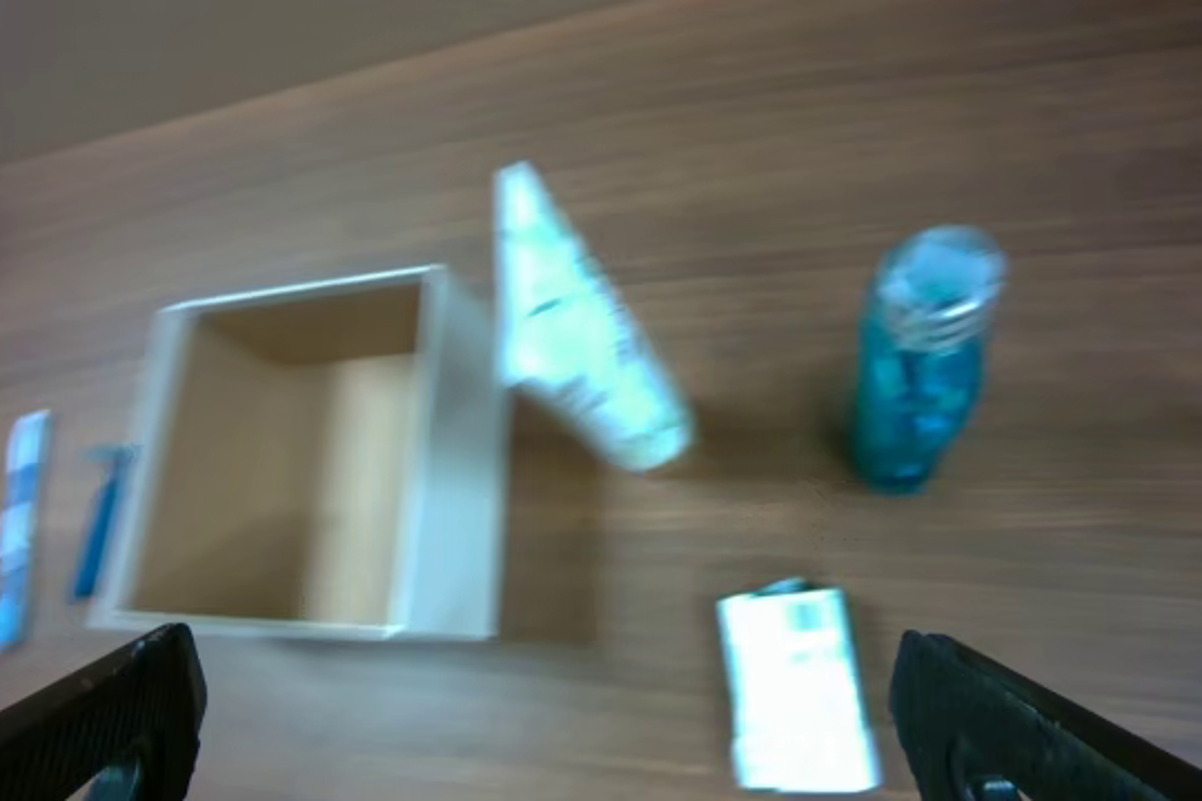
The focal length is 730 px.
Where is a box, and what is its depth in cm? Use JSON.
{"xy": [312, 521], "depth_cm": 47.4}
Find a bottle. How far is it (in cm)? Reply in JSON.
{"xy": [936, 288], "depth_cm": 22.0}
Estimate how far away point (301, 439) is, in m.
0.498
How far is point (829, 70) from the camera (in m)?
0.456
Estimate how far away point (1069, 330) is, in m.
0.364
